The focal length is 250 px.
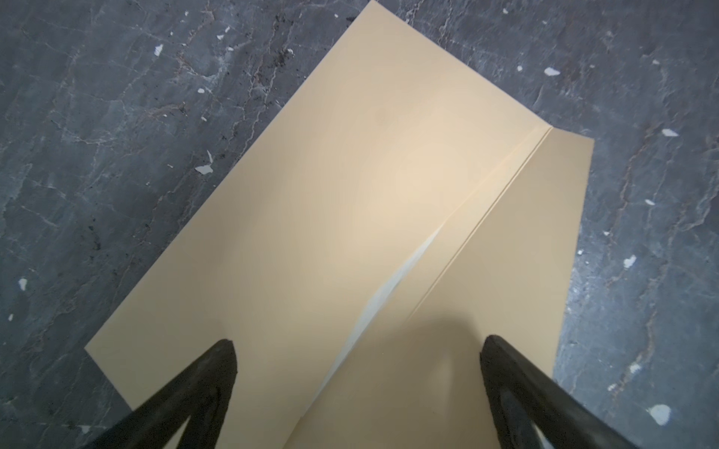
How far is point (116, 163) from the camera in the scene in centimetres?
13.7

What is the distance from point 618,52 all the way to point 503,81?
5.6 centimetres

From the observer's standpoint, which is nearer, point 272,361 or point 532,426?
point 532,426

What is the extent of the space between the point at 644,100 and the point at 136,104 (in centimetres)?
26.0

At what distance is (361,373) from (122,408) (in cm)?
11.5

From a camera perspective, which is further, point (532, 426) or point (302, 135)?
point (302, 135)

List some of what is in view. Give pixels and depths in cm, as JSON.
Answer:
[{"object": "envelope", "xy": [330, 195], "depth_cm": 12.3}]

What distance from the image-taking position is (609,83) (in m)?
0.119

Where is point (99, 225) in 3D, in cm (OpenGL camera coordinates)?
(-13.8, -0.6, -13.3)

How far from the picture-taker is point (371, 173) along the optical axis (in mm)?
123

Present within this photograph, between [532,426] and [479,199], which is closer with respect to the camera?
[532,426]

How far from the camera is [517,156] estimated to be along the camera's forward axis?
0.118m

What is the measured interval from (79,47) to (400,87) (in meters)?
0.194

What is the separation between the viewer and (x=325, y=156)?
0.126 metres

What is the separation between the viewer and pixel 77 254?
0.132 metres

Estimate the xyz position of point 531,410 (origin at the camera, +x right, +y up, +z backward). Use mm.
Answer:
(47, -51, -69)

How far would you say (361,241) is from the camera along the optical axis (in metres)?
0.118

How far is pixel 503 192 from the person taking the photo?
11.6cm
